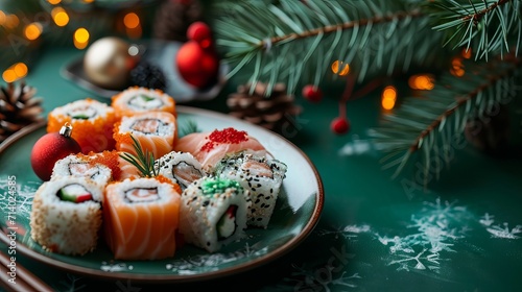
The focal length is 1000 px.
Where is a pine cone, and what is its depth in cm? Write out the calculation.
Pixel: (264, 106)
Opposite edges: (228, 98), (298, 114)
Apparent size = √((298 − 228)² + (114 − 98)²) = 72 px
Physical size ≈ 5.6 cm
Depth = focal length × physical size / apparent size = 1000 × 5.6 / 72 = 77.8 cm
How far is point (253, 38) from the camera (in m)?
0.708
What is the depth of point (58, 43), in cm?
92.5
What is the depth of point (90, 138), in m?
0.683
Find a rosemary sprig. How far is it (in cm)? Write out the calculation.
Pixel: (141, 160)
Opposite edges: (131, 135), (155, 175)
Apparent size = √((155 − 131)² + (175 − 135)²) = 47 px
Physical size ≈ 3.0 cm
Depth = focal length × physical size / apparent size = 1000 × 3.0 / 47 = 63.8 cm
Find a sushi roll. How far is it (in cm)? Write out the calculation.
Pixel: (218, 146)
Opposite edges: (174, 148), (260, 143)
Apparent size = √((260 − 174)² + (148 − 143)²) = 86 px
Physical size ≈ 5.7 cm
Depth = focal length × physical size / apparent size = 1000 × 5.7 / 86 = 66.3 cm
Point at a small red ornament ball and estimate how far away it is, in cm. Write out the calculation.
Pixel: (52, 151)
Opposite edges: (33, 170), (71, 128)
Apparent size = √((71 − 33)² + (170 − 128)²) = 57 px
Physical size ≈ 3.7 cm
Depth = focal length × physical size / apparent size = 1000 × 3.7 / 57 = 64.9 cm
